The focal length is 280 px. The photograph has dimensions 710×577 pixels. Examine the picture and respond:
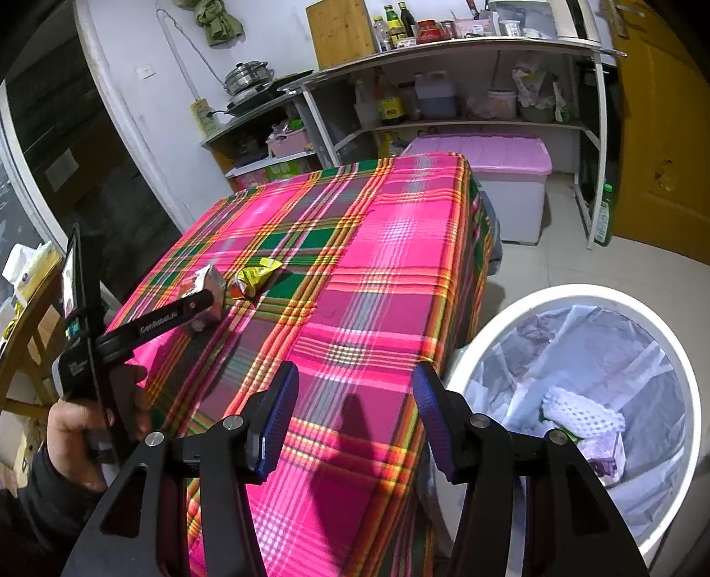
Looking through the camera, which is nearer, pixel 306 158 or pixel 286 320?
pixel 286 320

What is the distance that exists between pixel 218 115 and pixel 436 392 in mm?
1715

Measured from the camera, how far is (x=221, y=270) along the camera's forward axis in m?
0.35

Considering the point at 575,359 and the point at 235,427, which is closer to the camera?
the point at 235,427

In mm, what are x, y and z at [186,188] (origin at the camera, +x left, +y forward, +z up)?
(896, 1221, 543)

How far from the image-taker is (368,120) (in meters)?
1.10

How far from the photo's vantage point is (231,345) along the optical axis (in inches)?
9.32

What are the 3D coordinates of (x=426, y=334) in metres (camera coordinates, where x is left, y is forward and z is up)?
(-0.048, 0.181, -0.030)

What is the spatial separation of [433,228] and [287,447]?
0.743 ft

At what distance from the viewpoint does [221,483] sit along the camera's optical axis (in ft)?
0.16

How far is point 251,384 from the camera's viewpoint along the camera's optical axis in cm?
19.8

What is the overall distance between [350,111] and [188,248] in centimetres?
101.0

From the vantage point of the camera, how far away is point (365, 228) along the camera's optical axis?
0.967 ft

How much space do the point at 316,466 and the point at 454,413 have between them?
103mm

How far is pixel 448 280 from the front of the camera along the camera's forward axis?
0.21 m

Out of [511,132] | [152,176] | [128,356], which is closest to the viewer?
[128,356]

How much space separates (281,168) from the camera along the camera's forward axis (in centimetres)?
124.3

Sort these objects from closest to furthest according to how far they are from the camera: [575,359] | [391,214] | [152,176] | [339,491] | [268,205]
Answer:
1. [339,491]
2. [575,359]
3. [391,214]
4. [268,205]
5. [152,176]

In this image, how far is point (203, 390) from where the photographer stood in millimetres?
208

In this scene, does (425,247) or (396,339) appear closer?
(396,339)

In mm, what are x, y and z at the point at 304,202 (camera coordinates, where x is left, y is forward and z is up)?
(79, 414, 134)

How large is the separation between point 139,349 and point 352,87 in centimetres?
134.8

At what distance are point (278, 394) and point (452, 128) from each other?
124.1 centimetres
